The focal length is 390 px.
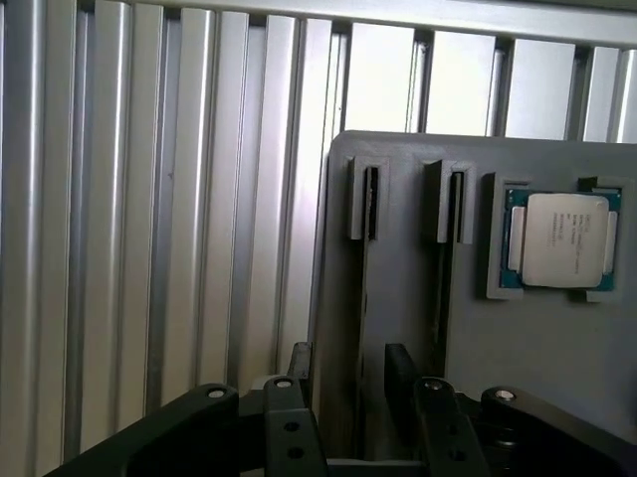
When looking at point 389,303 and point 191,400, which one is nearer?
point 191,400

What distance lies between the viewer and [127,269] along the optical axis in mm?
192

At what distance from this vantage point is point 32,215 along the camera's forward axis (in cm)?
18.9

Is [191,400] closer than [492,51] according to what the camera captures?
Yes

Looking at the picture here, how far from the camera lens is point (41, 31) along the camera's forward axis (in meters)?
0.183

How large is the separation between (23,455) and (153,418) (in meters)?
0.167

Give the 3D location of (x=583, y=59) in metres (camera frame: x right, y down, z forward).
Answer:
(0.133, -0.092, 0.194)

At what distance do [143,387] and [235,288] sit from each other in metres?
0.068

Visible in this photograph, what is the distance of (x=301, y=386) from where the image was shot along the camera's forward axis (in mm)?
109

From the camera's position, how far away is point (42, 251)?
0.190 meters

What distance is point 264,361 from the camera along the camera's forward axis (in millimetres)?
197

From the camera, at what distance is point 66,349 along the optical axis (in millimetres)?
193

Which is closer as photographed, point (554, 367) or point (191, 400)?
point (191, 400)

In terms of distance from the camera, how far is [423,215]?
0.185 metres

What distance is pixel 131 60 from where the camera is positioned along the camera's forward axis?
18.6 cm

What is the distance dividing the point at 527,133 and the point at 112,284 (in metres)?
0.217

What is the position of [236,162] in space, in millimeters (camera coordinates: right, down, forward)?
(-39, -39, 190)

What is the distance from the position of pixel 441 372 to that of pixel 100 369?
167 mm

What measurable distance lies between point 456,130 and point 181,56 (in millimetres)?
137

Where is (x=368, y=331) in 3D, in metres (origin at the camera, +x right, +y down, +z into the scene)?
(0.025, 0.043, 0.189)

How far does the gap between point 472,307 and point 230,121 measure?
14.7 centimetres
